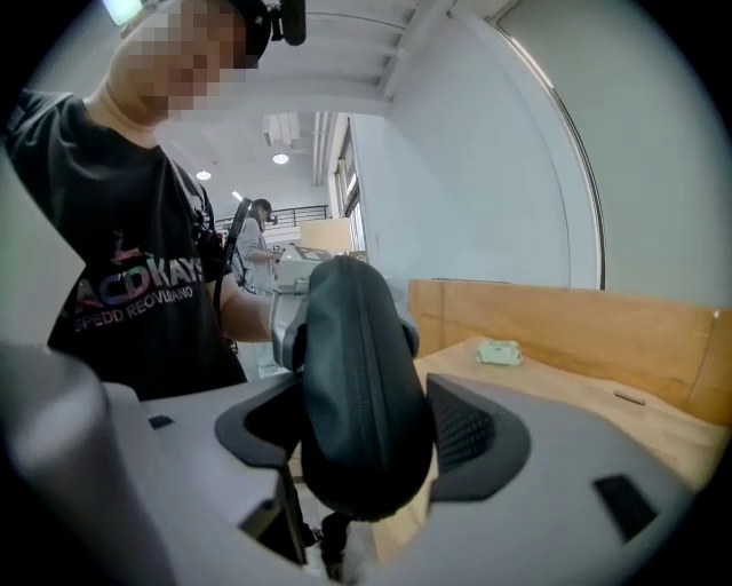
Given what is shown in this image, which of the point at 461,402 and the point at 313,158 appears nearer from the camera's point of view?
the point at 461,402

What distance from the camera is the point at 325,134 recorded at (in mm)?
3119

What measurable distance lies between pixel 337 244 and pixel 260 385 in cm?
303.2

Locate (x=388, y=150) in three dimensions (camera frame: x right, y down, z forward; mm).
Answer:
(217, -1342, 1401)

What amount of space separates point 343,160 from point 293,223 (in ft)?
6.714

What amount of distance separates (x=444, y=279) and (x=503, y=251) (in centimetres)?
41.0

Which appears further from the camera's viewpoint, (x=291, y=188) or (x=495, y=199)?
(x=291, y=188)

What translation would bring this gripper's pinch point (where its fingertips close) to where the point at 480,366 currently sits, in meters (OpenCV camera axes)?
(0.420, 0.229, 0.412)

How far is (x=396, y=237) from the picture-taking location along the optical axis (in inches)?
63.47

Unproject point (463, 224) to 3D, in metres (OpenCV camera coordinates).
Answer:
(0.543, -0.353, 0.848)

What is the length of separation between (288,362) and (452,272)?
1083 mm

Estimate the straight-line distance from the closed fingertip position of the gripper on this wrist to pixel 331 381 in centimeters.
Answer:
2.9

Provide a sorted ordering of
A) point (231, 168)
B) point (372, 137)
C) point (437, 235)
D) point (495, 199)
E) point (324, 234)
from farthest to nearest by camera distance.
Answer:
point (231, 168), point (324, 234), point (372, 137), point (437, 235), point (495, 199)

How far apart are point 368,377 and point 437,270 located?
3.823 ft

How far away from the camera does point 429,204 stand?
3.545 feet

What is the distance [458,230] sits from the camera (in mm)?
895

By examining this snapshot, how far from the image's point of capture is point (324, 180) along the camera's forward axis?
415.3 centimetres

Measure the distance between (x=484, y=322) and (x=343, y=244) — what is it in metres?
2.634

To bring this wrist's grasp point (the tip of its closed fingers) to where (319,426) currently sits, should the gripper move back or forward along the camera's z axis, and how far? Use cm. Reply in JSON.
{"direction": "back", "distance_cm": 3.2}

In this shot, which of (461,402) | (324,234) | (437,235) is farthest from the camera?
(324,234)

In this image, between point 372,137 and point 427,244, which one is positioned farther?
point 372,137

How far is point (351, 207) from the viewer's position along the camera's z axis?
353.5cm

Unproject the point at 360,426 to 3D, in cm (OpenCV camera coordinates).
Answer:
(-0.2, 6.5, 6.9)

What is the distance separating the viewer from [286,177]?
12.579 feet

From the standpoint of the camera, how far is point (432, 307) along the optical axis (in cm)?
110.0

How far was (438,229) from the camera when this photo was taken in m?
1.046

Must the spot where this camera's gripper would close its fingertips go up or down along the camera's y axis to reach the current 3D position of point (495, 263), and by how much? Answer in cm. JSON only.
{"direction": "up", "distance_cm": 17.1}
